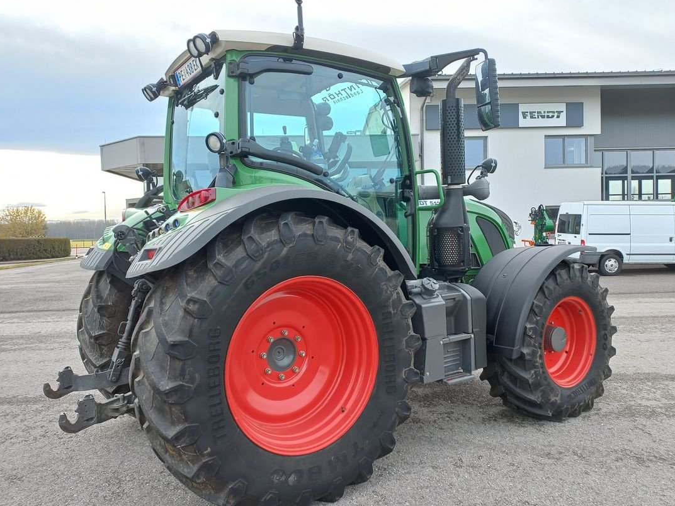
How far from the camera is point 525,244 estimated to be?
1984cm

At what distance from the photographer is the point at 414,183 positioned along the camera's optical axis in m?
3.62

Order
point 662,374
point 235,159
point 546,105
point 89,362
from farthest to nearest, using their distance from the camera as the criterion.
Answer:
point 546,105
point 662,374
point 89,362
point 235,159

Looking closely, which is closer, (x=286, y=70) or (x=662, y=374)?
(x=286, y=70)

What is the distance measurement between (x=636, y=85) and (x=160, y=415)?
23891 millimetres

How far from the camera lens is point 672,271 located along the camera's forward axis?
15.8 meters

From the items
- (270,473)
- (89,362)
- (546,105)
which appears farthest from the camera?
(546,105)

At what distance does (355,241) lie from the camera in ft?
9.06

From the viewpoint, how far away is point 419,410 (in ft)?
12.9

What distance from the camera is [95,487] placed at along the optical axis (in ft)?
9.34

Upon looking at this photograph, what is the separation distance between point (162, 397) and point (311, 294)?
3.06 feet

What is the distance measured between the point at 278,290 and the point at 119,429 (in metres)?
1.90

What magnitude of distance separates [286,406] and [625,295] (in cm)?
984

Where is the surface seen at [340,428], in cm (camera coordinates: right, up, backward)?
(1, -91, -277)

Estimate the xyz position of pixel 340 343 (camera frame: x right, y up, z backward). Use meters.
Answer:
(0.02, -0.51, -2.98)

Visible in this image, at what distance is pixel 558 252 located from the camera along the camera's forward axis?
3732 millimetres

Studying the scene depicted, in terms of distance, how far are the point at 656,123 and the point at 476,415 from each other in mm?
23732

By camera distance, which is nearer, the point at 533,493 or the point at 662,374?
the point at 533,493

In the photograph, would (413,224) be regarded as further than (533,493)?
Yes

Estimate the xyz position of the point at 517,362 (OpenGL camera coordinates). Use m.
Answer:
(1.19, -0.72, -3.54)

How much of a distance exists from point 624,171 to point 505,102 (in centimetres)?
642

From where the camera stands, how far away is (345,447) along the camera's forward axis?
2.69 m

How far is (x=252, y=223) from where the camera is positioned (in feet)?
8.39
